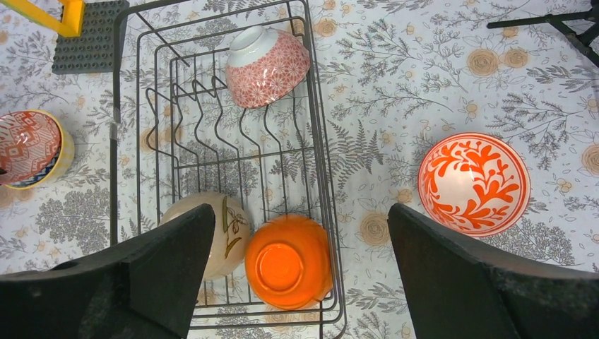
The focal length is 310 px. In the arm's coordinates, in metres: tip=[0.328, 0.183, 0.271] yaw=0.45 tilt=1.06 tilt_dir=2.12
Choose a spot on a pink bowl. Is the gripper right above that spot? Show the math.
Pink bowl: at (269, 56)
Spot straight below the gripper: (340, 221)
Gap right in the picture ≈ -0.066 m
Gap up in the picture ≈ 0.181 m
Picture right, in the arm's axes = (cos(yaw), sin(yaw)) = (cos(0.45), sin(0.45)) = (0.900, 0.435)
Picture up, in the arm's axes = (-sin(yaw), cos(yaw)) = (-0.435, 0.900)
Move = gap right × picture right + gap up × picture up = -0.066 × (0.900, 0.435) + 0.181 × (-0.435, 0.900) = (-0.138, 0.134) m
Target = tip + move = (0.328, 0.183) + (-0.138, 0.134) = (0.190, 0.317) m
Length of the move = √((-0.138)² + 0.134²) = 0.192 m
Lined up (within 0.02 m)? 0.192 ≥ 0.02, so no
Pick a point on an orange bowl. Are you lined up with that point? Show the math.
Orange bowl: at (287, 264)
Spot straight below the gripper: (340, 221)
Gap right in the picture ≈ -0.053 m
Gap up in the picture ≈ -0.048 m
Picture right, in the arm's axes = (cos(yaw), sin(yaw)) = (cos(0.45), sin(0.45)) = (0.900, 0.435)
Picture up, in the arm's axes = (-sin(yaw), cos(yaw)) = (-0.435, 0.900)
Move = gap right × picture right + gap up × picture up = -0.053 × (0.900, 0.435) + (-0.048) × (-0.435, 0.900) = (-0.027, -0.066) m
Target = tip + move = (0.328, 0.183) + (-0.027, -0.066) = (0.301, 0.117) m
Length of the move = √((-0.027)² + (-0.066)²) = 0.071 m
Lined up (within 0.02 m)? 0.071 ≥ 0.02, so no
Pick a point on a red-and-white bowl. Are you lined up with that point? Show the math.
Red-and-white bowl: at (472, 174)
Spot straight below the gripper: (340, 221)
Gap right in the picture ≈ 0.165 m
Gap up in the picture ≈ 0.054 m
Picture right, in the arm's axes = (cos(yaw), sin(yaw)) = (cos(0.45), sin(0.45)) = (0.900, 0.435)
Picture up, in the arm's axes = (-sin(yaw), cos(yaw)) = (-0.435, 0.900)
Move = gap right × picture right + gap up × picture up = 0.165 × (0.900, 0.435) + 0.054 × (-0.435, 0.900) = (0.125, 0.120) m
Target = tip + move = (0.328, 0.183) + (0.125, 0.120) = (0.453, 0.303) m
Length of the move = √(0.125² + 0.120²) = 0.173 m
Lined up (within 0.02 m)? 0.173 ≥ 0.02, so no
